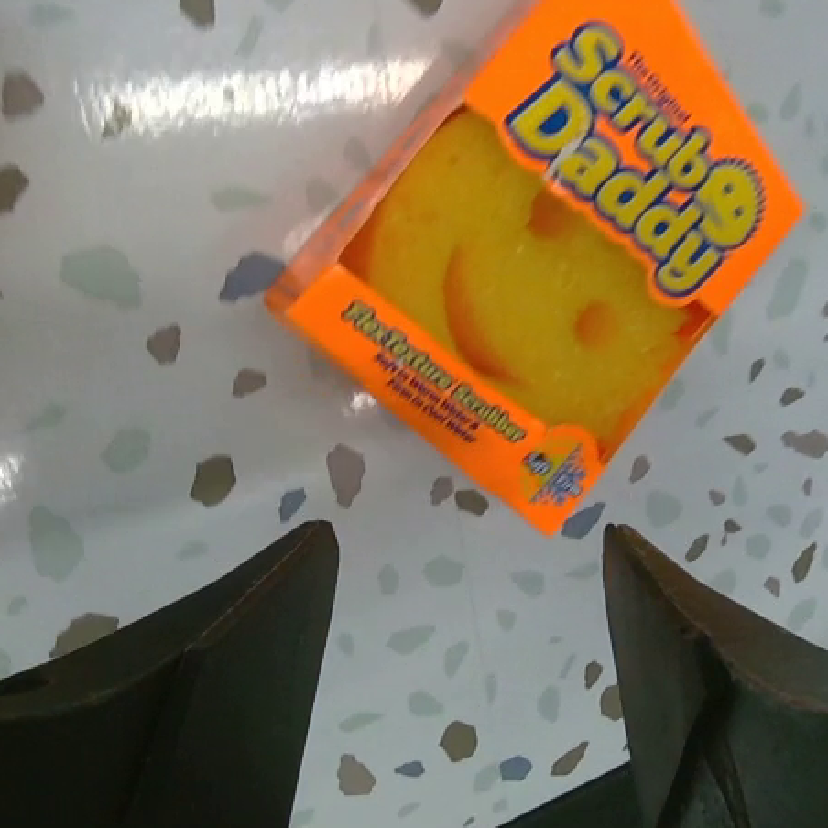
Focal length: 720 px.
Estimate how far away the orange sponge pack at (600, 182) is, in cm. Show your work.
True size ≈ 13.1 cm
Edges: (405, 419), (706, 55)
Apparent size = √((706 − 405)² + (419 − 55)²) = 472 px
Depth = focal length × true size / apparent size = 720 × 13.1 / 472 = 20.0 cm
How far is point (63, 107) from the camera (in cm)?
17.3
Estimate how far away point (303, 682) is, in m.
0.124
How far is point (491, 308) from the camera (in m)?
0.190
